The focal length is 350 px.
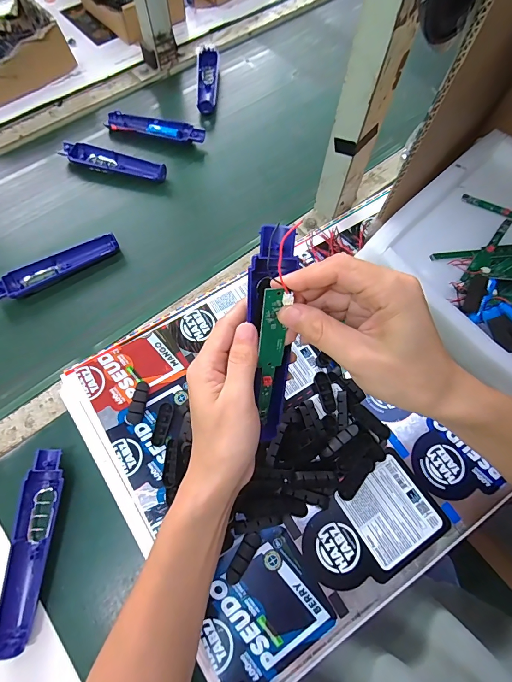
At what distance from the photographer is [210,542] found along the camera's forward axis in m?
0.258

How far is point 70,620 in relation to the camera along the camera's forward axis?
33.6cm

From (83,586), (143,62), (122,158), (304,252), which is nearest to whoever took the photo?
(83,586)

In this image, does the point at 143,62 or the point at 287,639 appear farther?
the point at 143,62

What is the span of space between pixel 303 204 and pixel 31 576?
1.835ft

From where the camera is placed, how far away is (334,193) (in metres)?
0.476

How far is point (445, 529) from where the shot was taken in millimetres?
355

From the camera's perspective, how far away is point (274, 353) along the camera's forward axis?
266mm

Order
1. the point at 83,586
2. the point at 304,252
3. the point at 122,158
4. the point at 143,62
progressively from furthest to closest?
the point at 143,62
the point at 122,158
the point at 304,252
the point at 83,586

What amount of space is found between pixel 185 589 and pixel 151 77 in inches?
30.92

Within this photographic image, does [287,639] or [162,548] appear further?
[287,639]

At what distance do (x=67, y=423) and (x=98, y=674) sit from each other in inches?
9.17

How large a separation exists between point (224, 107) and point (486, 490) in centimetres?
71.2

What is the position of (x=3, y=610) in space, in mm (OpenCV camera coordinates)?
(-233, 249, 326)

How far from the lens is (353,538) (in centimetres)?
35.4

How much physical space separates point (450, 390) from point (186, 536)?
0.660 ft

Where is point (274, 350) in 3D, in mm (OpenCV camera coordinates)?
(14, 7, 264)

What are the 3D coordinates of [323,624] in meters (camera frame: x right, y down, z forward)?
(0.062, 0.261, 0.326)

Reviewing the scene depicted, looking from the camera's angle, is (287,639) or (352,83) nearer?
(287,639)

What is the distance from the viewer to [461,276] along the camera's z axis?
16.39 inches

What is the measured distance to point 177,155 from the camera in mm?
599

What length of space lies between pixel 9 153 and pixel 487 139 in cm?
74.9

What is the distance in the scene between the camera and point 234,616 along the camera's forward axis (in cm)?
32.8
